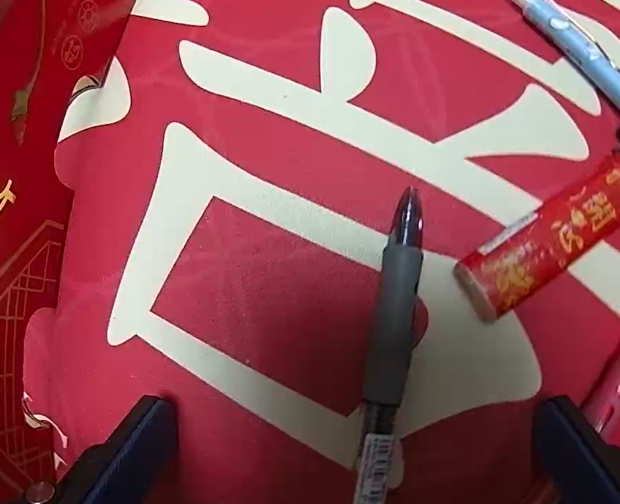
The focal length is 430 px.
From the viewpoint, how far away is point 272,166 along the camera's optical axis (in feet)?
0.38

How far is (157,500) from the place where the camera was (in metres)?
0.10

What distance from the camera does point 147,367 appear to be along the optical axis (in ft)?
0.36

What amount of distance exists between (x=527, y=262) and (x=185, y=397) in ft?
0.31

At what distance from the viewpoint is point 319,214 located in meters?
0.11

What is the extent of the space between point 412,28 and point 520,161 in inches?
2.08

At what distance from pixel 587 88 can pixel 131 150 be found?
144 millimetres

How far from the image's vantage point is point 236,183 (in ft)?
0.38

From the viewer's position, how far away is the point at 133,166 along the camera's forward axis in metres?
0.12

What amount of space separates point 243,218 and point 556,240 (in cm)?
8.2

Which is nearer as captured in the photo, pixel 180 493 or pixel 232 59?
pixel 180 493

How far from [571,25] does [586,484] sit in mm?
134

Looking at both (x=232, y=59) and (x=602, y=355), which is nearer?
(x=602, y=355)

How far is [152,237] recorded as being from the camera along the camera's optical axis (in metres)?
0.12

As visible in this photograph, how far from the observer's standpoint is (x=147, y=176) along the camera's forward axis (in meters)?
0.12

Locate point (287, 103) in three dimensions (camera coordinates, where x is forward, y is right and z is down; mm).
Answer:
(118, -7, -42)

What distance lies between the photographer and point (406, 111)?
0.371ft

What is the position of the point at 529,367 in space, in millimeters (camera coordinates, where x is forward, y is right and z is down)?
(99, 57, 30)

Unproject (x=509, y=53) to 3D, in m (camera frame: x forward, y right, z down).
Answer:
(0.114, 0.061, -0.064)

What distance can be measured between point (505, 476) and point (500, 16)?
14.1cm
